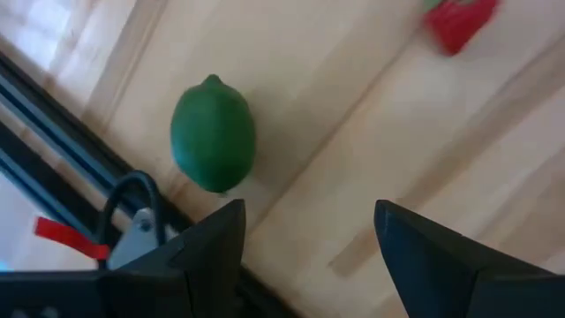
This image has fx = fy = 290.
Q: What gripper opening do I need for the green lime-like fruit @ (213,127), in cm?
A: about 5.6 cm
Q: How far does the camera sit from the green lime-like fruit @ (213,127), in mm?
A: about 152 mm
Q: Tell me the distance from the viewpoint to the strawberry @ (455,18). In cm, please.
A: about 13.6 cm
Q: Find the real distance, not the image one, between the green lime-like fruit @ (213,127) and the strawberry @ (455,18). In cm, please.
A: about 13.2 cm
